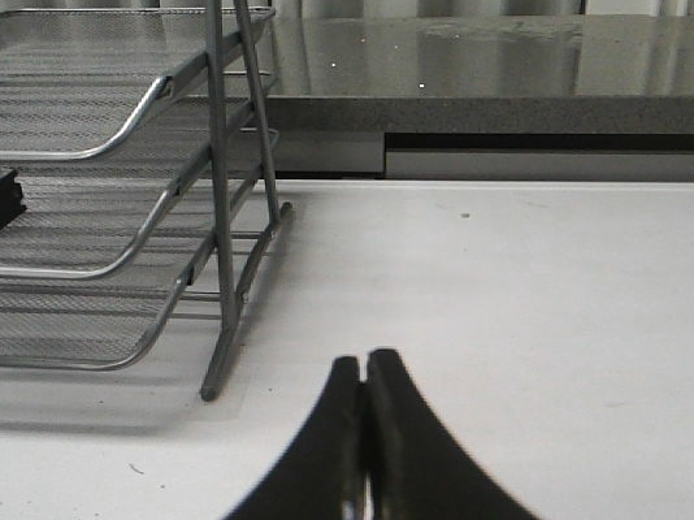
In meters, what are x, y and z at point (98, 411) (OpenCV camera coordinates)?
(-0.147, 0.089, 0.390)

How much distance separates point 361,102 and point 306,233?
0.160 metres

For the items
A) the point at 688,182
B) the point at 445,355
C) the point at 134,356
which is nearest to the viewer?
the point at 134,356

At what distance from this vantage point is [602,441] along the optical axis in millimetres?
356

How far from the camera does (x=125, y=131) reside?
1.041 feet

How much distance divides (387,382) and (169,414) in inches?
12.44

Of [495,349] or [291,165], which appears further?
[291,165]

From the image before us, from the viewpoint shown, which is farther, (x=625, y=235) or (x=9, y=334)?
(x=625, y=235)

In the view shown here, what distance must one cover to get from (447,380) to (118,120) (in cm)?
25.0

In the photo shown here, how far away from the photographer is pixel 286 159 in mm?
702

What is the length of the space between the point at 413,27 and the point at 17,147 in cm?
83.8

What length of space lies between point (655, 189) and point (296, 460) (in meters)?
0.668

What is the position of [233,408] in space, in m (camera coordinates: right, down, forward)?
(-0.067, 0.088, 0.388)

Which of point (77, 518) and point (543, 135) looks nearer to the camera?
point (77, 518)

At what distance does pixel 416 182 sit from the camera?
0.685m

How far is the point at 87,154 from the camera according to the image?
1.023 ft

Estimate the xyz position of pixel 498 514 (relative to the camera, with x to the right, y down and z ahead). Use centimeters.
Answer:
(1.5, 2.6, 6.6)

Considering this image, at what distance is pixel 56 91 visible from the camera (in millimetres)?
436

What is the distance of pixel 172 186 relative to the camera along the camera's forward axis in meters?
0.354

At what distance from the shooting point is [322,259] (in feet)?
1.796

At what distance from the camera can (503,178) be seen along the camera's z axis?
0.685m

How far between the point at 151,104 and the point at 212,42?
0.080 metres

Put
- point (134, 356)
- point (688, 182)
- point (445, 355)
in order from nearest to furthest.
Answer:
point (134, 356)
point (445, 355)
point (688, 182)
